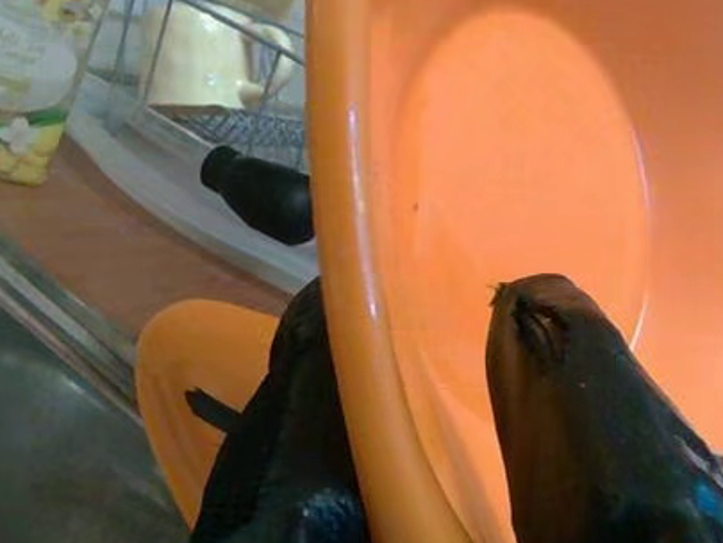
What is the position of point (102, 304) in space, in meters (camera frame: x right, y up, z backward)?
(-0.116, -0.015, -0.328)

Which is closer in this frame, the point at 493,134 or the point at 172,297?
the point at 493,134

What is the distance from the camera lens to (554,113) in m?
0.147

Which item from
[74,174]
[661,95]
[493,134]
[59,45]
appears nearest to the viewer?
[493,134]

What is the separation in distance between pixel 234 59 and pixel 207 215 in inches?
5.57

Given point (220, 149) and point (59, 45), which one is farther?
point (220, 149)

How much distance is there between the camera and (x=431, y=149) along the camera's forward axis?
4.68 inches

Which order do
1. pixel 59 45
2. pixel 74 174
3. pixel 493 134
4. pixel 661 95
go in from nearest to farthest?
pixel 493 134
pixel 661 95
pixel 59 45
pixel 74 174

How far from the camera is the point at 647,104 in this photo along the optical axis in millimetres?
167

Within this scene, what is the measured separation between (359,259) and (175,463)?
0.601 ft

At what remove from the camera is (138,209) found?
435mm

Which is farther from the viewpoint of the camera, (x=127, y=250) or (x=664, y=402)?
(x=127, y=250)

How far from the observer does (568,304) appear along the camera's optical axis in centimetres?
8.2

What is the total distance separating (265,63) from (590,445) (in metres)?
0.493

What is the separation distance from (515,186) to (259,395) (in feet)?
0.265

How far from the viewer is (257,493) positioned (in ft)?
0.189

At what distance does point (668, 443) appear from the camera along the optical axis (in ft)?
0.203

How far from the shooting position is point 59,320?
0.293 metres

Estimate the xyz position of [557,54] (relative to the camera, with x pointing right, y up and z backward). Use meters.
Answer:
(0.041, 0.045, -0.147)

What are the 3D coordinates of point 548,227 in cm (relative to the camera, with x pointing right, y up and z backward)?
(3.8, 0.9, -14.4)

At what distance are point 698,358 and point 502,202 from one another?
0.244 ft

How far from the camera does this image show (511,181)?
13.5cm
